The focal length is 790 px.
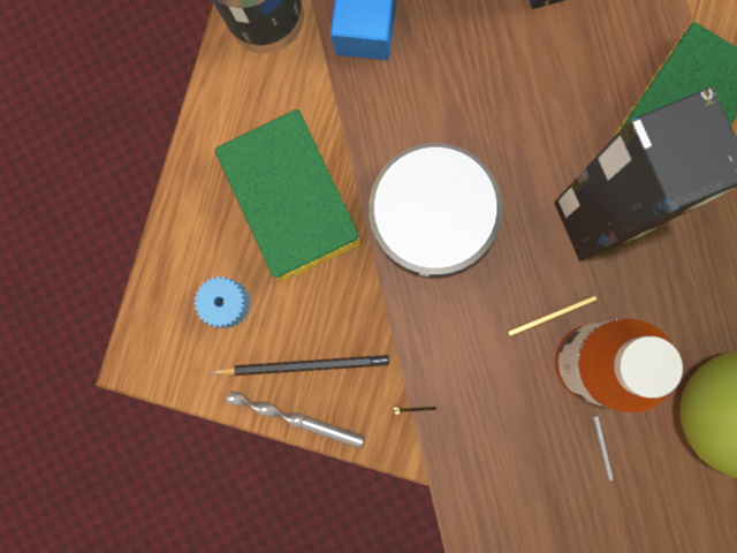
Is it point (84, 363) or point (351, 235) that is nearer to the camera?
point (351, 235)

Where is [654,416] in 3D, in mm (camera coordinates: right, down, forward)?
(186, 91, 512)

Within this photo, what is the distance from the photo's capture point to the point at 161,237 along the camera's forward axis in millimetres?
544

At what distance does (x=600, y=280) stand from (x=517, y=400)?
97 mm

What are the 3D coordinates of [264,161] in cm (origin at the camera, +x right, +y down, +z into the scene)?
(-6.8, -7.5, 51.2)

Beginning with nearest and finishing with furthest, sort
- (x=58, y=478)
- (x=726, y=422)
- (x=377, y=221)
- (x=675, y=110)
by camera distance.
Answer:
(x=675, y=110) → (x=726, y=422) → (x=377, y=221) → (x=58, y=478)

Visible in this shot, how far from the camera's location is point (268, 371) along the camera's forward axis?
52.5cm

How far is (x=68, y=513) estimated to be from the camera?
129.2cm

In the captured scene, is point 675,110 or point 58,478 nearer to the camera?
point 675,110

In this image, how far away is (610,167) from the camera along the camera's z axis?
38.7 centimetres

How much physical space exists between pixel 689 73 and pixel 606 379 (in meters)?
0.221

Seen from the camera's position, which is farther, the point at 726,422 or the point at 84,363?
the point at 84,363

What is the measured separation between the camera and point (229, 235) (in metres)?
0.542

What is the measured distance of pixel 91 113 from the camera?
4.437ft

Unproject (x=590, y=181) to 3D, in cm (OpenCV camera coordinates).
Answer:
(12.1, -5.2, 42.9)

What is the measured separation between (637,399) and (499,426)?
0.411 feet

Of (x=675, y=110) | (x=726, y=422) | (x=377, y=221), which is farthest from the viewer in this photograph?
(x=377, y=221)

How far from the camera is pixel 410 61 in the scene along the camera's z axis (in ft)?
1.785

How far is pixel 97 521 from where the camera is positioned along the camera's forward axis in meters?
1.288

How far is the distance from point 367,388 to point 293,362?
0.053 meters

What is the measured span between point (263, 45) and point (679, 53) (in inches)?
10.81

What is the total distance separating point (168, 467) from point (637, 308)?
965 millimetres

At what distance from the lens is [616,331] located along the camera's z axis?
1.382ft
